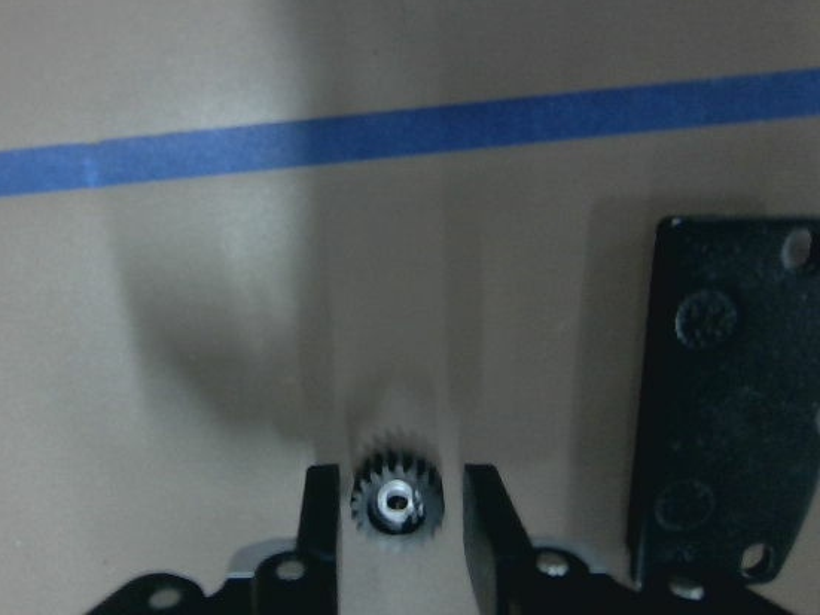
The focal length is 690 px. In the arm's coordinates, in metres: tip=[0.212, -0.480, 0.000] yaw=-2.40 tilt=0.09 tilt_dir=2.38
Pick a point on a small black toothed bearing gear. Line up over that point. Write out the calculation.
Small black toothed bearing gear: at (398, 487)
Spot straight below the gripper: (400, 501)
Error right in the picture ≈ 0.000 m
Error up in the picture ≈ 0.004 m
Picture right, in the arm's axes = (cos(yaw), sin(yaw)) = (cos(-2.40), sin(-2.40)) = (-0.737, -0.675)
Picture up, in the arm's axes = (-sin(yaw), cos(yaw)) = (0.675, -0.737)
Move = error right · picture right + error up · picture up = 0.000 · (-0.737, -0.675) + 0.004 · (0.675, -0.737) = (0.003, -0.003) m
Target = tip + move = (0.212, -0.480) + (0.003, -0.003) = (0.215, -0.483) m
Length of the move = √(0.003² + (-0.003)²) = 0.004 m
Lined up before the move (within 0.02 m)? 0.004 < 0.02, so yes
